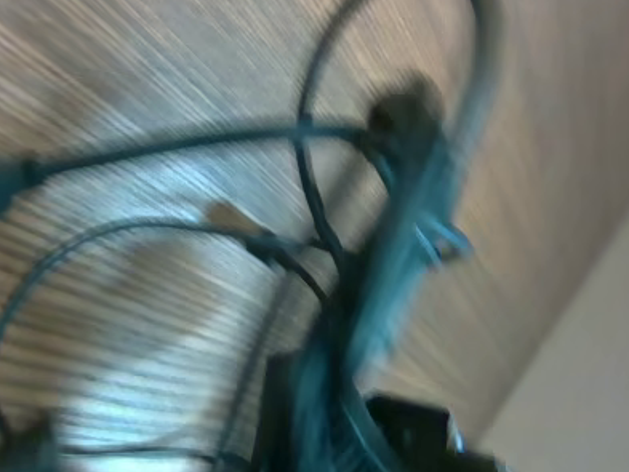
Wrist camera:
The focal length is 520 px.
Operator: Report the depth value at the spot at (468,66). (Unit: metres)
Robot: 0.330 metres
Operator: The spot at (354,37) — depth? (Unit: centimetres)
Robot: 25.0 centimetres
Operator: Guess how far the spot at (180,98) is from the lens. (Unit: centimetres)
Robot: 19.4 centimetres
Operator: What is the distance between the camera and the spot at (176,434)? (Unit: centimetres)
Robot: 27.1 centimetres
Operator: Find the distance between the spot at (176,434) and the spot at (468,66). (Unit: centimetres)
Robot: 27.3 centimetres
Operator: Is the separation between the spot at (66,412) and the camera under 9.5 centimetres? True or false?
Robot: false
